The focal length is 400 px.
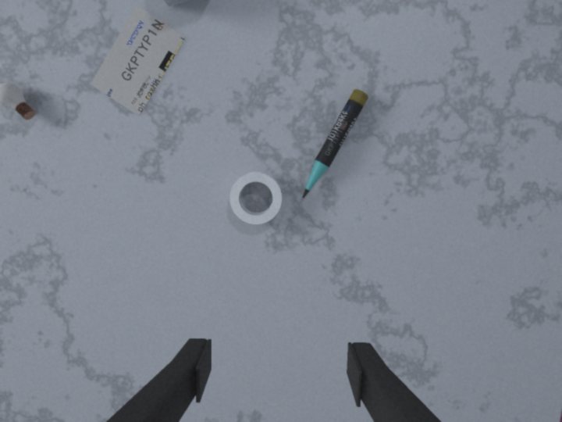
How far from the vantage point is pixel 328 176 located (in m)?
0.391

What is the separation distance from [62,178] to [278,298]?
245 mm

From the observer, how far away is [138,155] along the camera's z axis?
390 mm

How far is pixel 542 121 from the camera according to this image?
0.383m

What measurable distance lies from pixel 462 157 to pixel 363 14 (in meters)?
0.165

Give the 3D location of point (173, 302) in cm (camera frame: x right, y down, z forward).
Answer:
(-11.0, 9.4, 40.9)

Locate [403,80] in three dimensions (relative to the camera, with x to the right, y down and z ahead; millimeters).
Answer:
(116, -123, 379)

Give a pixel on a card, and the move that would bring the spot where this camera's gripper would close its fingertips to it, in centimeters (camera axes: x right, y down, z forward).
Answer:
(137,60), offset (-13.5, -19.8, 22.4)

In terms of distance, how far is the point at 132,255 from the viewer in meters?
0.403

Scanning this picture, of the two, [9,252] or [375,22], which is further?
[9,252]

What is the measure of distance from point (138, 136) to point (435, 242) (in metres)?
0.311

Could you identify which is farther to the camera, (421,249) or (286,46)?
(421,249)

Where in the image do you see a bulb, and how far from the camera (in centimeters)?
[15,100], 36.6 centimeters

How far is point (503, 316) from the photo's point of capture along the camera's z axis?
409 mm

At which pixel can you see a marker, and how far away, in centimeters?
(337, 136), 37.1 centimeters

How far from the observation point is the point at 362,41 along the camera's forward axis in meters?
0.374

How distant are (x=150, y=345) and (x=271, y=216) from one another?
0.189 meters

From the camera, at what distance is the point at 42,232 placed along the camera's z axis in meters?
0.401

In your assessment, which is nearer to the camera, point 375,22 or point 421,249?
point 375,22

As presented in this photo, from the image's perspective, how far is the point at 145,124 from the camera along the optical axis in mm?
386
